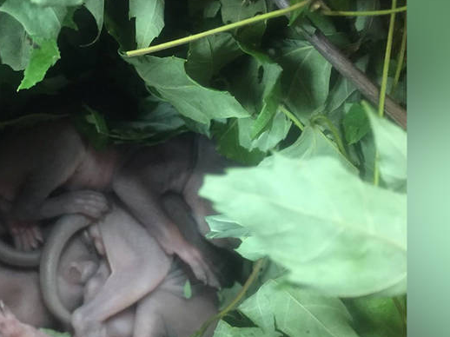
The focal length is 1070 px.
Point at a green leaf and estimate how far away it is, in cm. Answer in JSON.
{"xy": [320, 222], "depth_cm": 32.0}
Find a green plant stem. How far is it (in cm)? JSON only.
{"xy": [217, 29], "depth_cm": 33.6}
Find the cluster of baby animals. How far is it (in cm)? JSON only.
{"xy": [50, 277], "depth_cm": 37.2}
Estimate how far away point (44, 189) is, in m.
0.371
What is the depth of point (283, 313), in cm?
33.6
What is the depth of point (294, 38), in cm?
33.5
